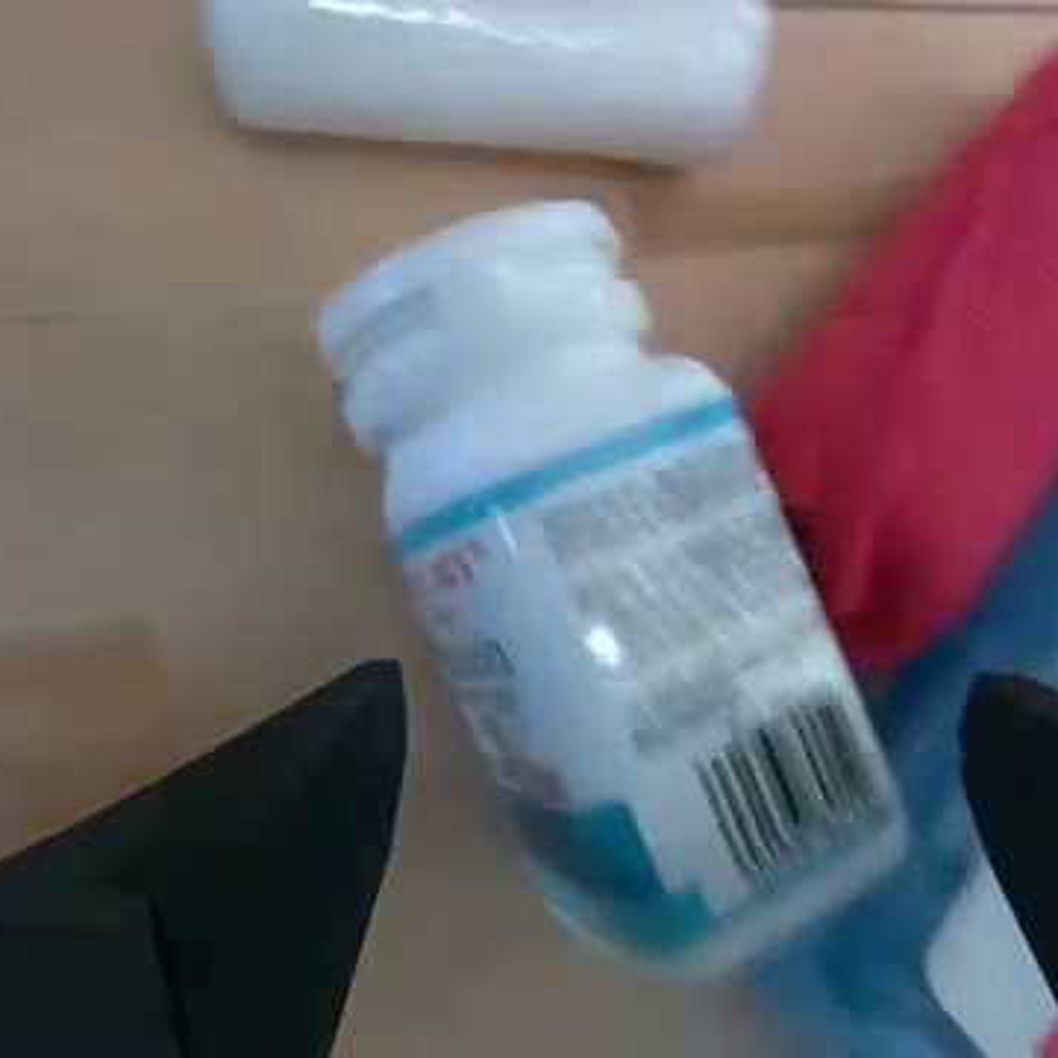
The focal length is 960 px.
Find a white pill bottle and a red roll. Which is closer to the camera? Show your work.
White pill bottle: at (606, 700), depth ≈ 9.7 cm
Red roll: at (988, 371), depth ≈ 13.2 cm
Comparison: 9.7 < 13.2
Closer: white pill bottle
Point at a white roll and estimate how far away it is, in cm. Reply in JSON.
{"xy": [489, 69], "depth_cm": 13.6}
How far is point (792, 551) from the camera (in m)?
0.110
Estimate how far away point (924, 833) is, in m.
0.116
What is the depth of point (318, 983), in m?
0.082
